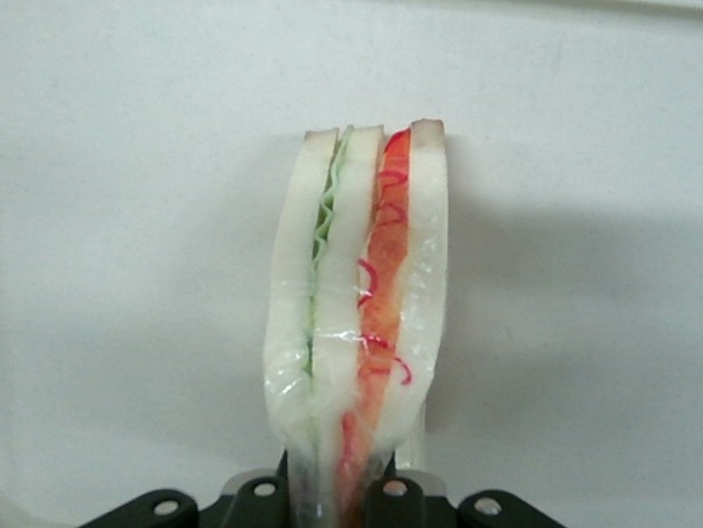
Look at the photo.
- depth at point 166,285: 233 millimetres
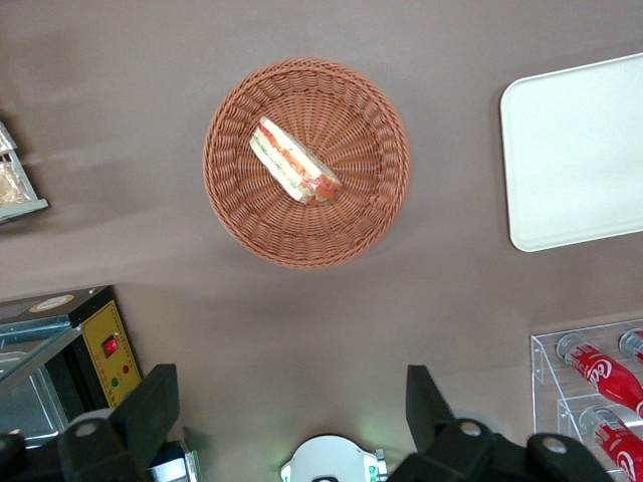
- depth at point 138,81: 573 millimetres
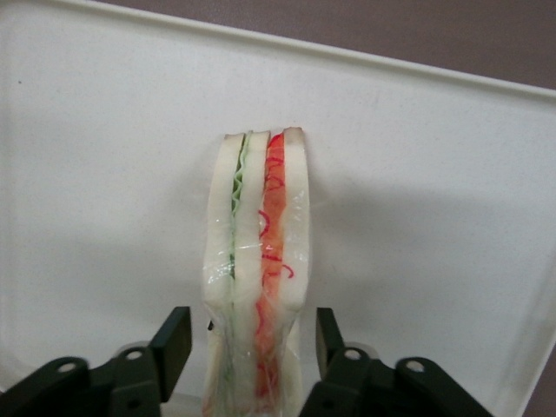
- depth at point 53,82: 197 millimetres
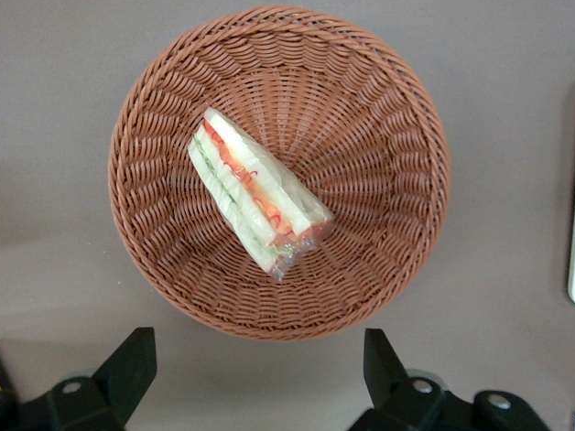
- depth at point 233,133: 283 millimetres
